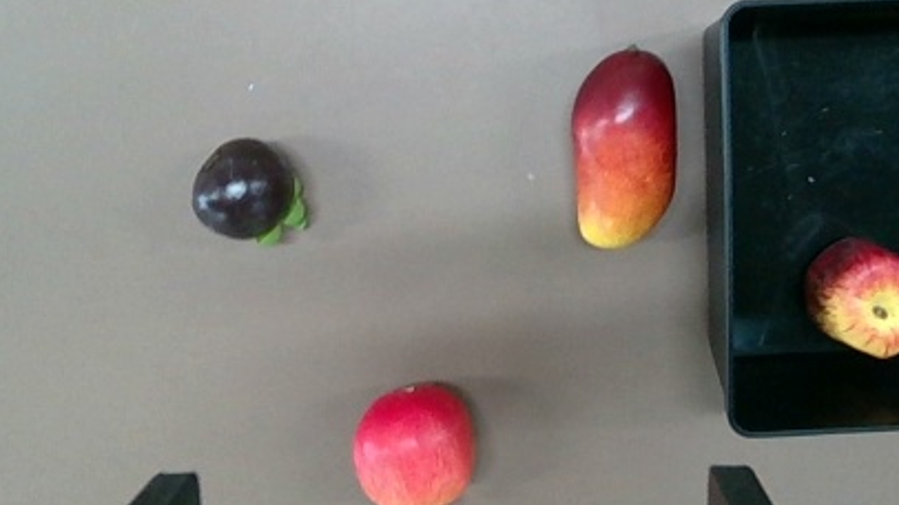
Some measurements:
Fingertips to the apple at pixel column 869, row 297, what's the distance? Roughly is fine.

41 cm

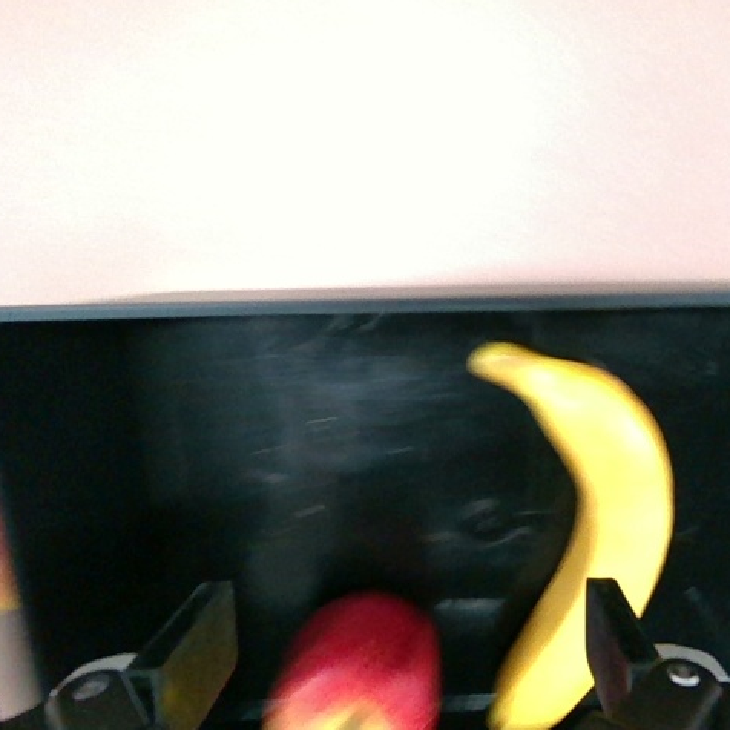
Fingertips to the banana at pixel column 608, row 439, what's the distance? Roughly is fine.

12 cm

